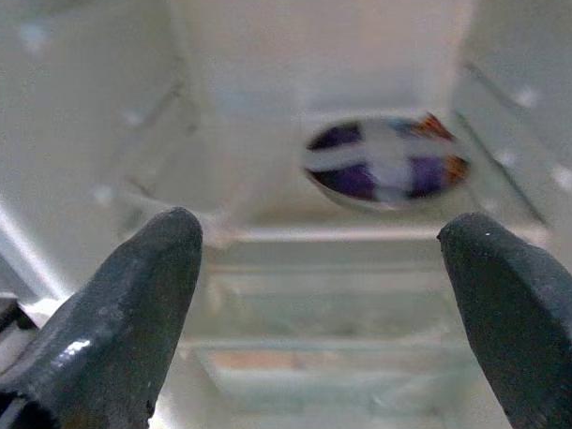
1. Find how much deeper the spot at pixel (382, 412) is than the spot at pixel (408, 195) in this image. Roughly is fine.
Approximately 9 in
2. Which of the spot at pixel (162, 17) or the spot at pixel (1, 146) is the shorter distance from the camera?
The spot at pixel (1, 146)
3. Estimate depth: the spot at pixel (480, 78). Roughly is fine.
Approximately 17 in
4. From the camera, how far is the spot at pixel (492, 320)? Roughly is fine.
Approximately 3 in
5. What depth does the camera see the spot at pixel (462, 84) at? Roughly is fine.
Approximately 18 in
6. How far are the spot at pixel (462, 84) and the spot at pixel (492, 320) from each other? Roughly is fine.
Approximately 18 in
